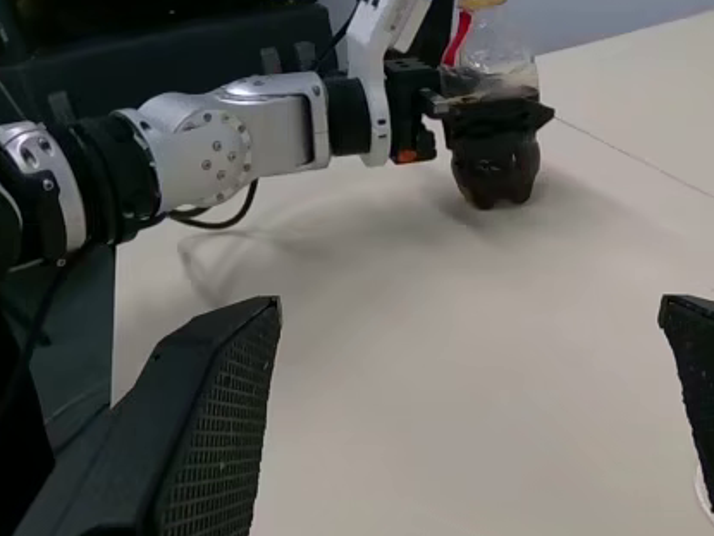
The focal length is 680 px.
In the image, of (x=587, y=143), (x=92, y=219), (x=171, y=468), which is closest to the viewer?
(x=171, y=468)

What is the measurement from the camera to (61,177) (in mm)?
351

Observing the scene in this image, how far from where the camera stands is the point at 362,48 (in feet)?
1.439

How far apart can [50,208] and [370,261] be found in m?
0.193

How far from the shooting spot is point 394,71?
0.448 meters

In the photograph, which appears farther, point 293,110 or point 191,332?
point 293,110

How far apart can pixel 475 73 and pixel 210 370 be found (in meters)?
0.414

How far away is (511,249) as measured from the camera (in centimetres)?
43.9

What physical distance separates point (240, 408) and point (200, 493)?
0.048 feet

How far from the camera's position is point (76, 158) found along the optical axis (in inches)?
14.15

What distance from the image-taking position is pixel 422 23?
0.465 meters

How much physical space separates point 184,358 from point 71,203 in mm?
311

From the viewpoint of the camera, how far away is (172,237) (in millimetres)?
523

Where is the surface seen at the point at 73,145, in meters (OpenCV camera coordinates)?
(-0.147, -0.064, 0.361)

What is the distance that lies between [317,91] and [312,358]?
174mm

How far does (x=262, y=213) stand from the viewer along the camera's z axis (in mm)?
536

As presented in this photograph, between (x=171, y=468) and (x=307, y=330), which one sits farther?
(x=307, y=330)

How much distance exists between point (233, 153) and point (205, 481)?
1.178ft

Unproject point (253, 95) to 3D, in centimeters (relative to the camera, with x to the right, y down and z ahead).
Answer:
(-6.4, -10.6, 42.4)

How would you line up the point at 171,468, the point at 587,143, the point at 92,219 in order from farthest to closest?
the point at 587,143
the point at 92,219
the point at 171,468

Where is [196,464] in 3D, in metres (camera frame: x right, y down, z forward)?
(-0.016, 0.019, 0.068)

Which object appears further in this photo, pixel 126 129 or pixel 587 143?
pixel 587 143

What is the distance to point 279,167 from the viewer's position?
443 millimetres
